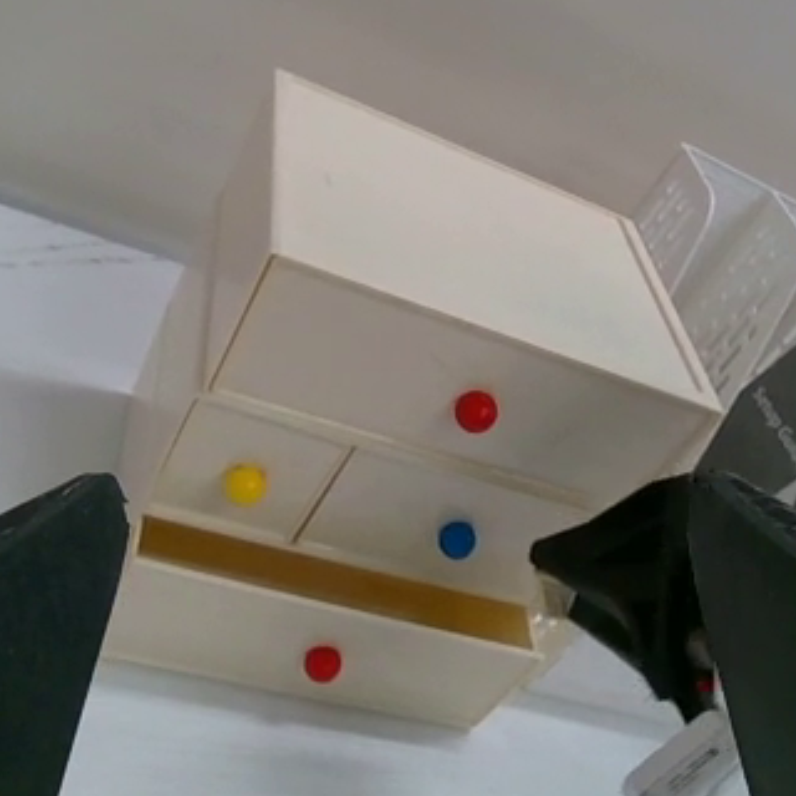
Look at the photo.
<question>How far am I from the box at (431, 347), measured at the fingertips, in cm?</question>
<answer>26.4</answer>
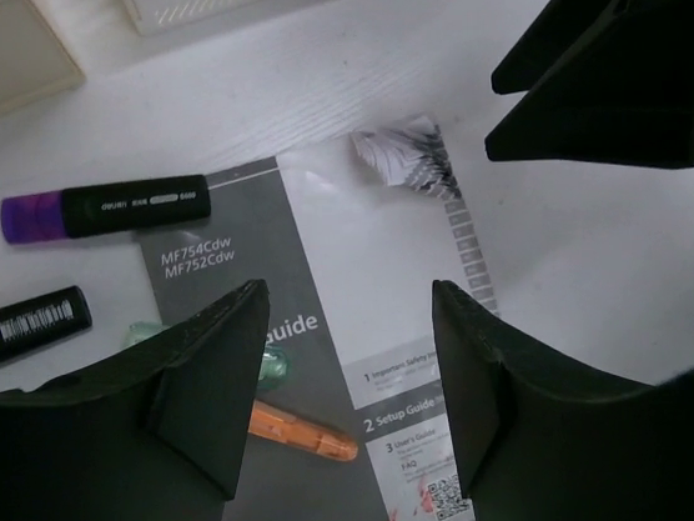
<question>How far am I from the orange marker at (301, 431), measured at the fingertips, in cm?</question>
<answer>13.2</answer>
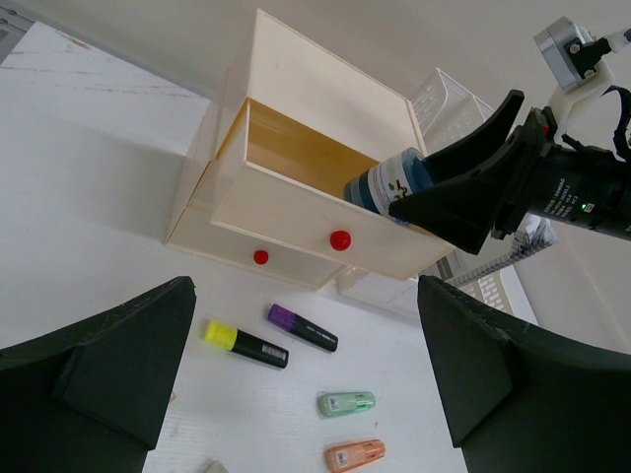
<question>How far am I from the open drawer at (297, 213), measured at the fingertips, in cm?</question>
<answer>17.5</answer>
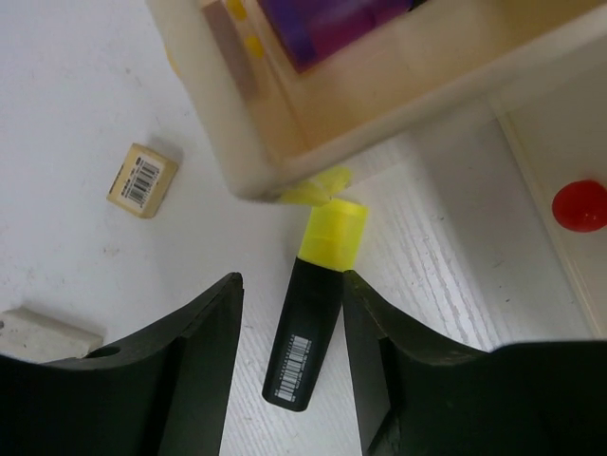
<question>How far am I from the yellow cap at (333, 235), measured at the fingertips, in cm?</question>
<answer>3.5</answer>
